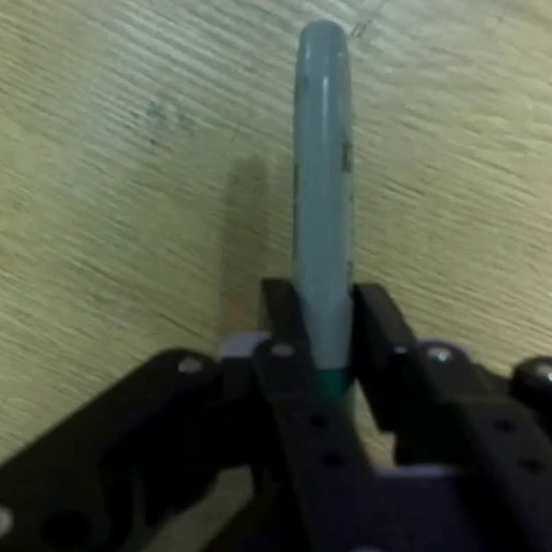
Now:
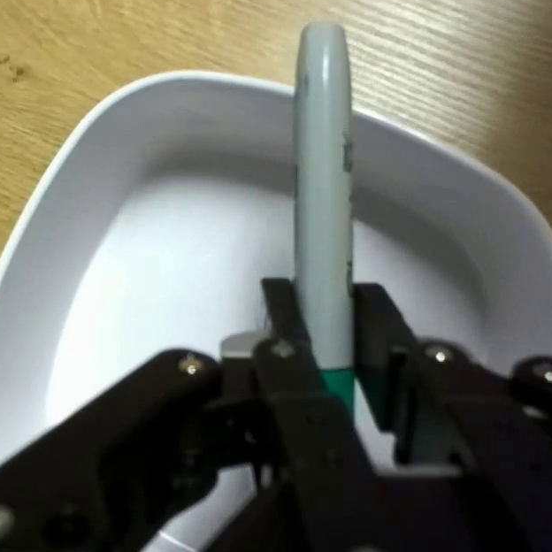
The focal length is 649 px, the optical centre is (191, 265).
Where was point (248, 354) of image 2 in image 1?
on the gripper
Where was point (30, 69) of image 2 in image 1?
out of view
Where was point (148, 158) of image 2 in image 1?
out of view
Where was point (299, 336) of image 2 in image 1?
on the gripper
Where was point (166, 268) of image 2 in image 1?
out of view
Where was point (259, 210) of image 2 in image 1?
out of view
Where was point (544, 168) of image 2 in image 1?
out of view
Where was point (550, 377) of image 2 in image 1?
on the gripper
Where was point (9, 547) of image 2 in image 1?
on the gripper
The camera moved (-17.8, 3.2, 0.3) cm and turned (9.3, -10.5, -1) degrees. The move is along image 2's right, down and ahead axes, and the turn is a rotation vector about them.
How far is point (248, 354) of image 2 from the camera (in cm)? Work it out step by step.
Match in image 1: it moves with the camera, so can't triangulate
Depth ≈ 13.6 cm
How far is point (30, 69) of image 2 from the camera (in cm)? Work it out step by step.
Match in image 1: out of view, so can't triangulate
Depth ≈ 29.8 cm
